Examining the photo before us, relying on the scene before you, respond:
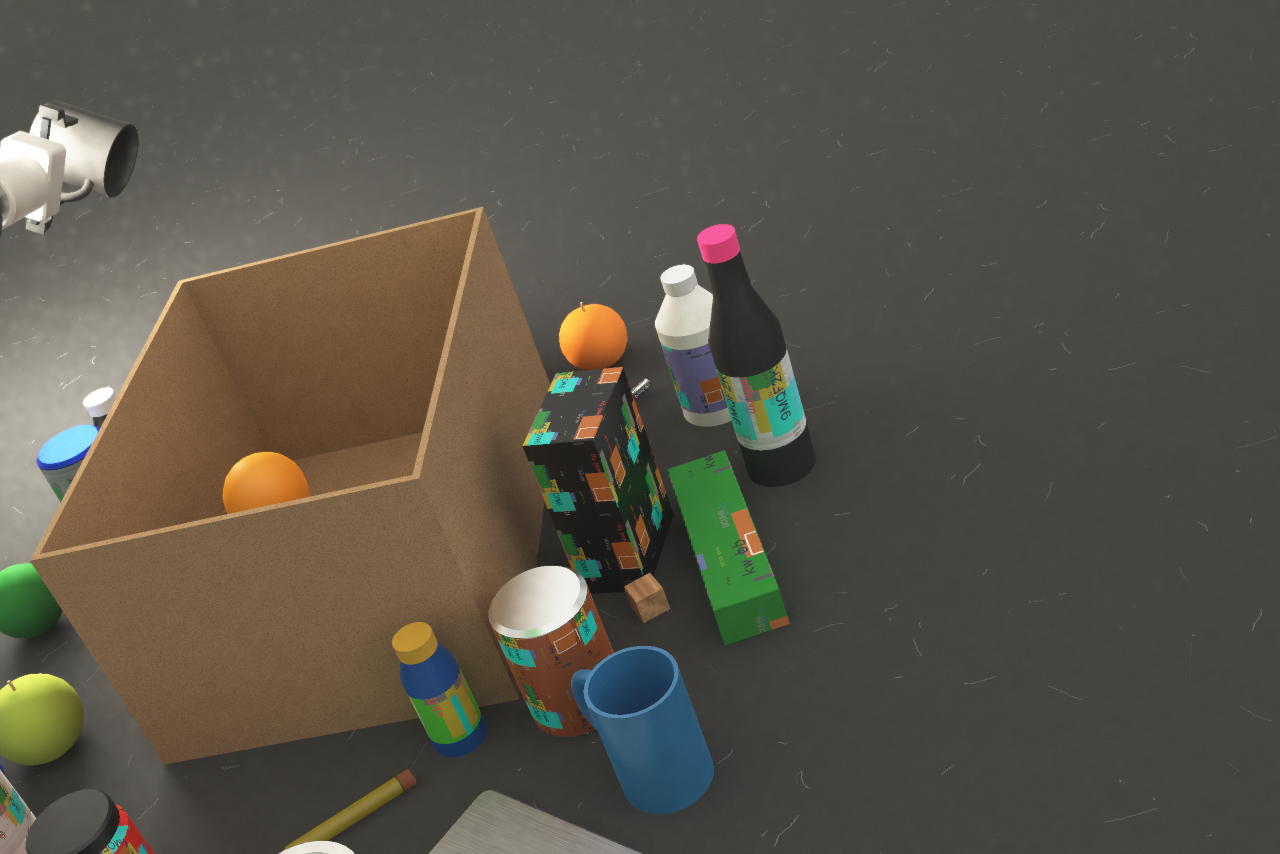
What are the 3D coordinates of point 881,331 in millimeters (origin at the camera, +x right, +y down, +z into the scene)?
(226, -89, 1465)

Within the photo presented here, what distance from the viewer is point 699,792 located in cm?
106.6

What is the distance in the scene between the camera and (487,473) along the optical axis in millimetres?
1239

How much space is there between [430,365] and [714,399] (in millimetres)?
285

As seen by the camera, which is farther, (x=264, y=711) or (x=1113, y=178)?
(x=1113, y=178)

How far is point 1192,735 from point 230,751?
722 millimetres

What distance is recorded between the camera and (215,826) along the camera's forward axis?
3.862ft

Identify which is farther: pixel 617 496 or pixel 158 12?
pixel 158 12

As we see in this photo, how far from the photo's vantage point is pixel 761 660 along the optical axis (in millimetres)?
1159

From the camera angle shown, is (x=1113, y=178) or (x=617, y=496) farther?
(x=1113, y=178)

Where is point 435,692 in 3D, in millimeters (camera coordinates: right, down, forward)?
(-148, 192, 1128)

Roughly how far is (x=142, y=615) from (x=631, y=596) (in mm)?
367

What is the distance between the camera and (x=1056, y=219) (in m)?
1.539

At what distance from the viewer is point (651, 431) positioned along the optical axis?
1.438m

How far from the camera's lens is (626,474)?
123.0 cm

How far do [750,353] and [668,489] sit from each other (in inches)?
6.84

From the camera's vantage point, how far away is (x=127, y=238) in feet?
7.112
